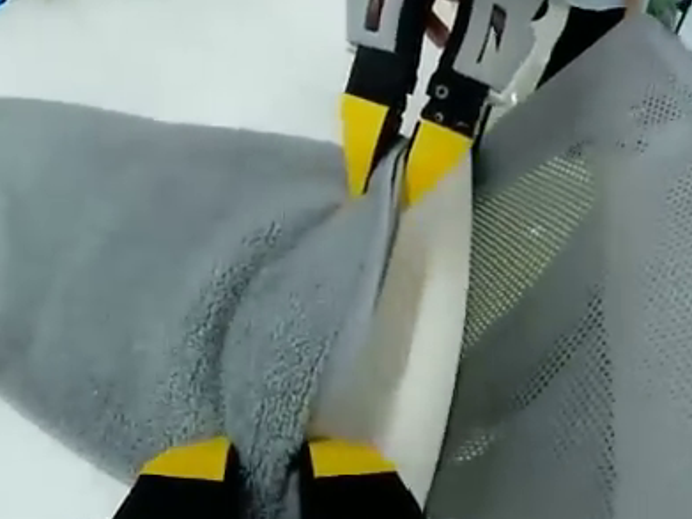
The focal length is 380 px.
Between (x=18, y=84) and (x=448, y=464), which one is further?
(x=18, y=84)

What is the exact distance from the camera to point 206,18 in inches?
12.32

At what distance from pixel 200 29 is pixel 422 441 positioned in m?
0.382

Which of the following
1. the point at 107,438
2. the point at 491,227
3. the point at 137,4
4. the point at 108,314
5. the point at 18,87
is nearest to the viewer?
the point at 107,438

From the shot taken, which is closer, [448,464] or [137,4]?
[448,464]

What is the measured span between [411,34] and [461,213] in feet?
0.367

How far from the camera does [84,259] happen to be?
0.490 feet

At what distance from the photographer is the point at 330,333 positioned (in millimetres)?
129

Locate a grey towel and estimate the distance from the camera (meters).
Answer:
[119,278], 0.147 meters

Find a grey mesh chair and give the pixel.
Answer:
(650, 296)

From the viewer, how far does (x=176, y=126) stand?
21.0cm

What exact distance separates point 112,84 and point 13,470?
0.946 ft

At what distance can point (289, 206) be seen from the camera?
17.1cm

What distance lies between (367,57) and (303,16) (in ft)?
0.819

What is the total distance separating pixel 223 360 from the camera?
0.129 m

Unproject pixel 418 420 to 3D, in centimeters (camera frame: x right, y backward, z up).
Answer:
(3.5, -15.7, -7.2)

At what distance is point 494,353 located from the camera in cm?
16.8

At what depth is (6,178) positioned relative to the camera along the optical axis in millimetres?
168

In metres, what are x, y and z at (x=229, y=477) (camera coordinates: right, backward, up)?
(-0.029, -0.084, -0.058)
